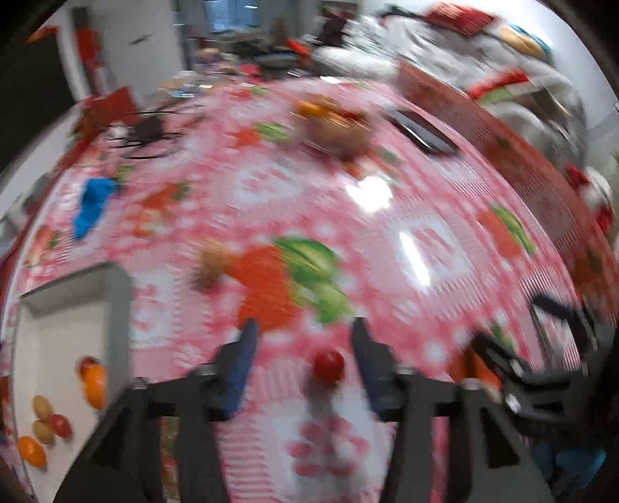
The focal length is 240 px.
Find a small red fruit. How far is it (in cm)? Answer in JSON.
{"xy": [329, 364], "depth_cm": 12.3}
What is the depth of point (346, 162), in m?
0.254
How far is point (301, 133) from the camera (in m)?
0.252
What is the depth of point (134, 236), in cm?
20.5
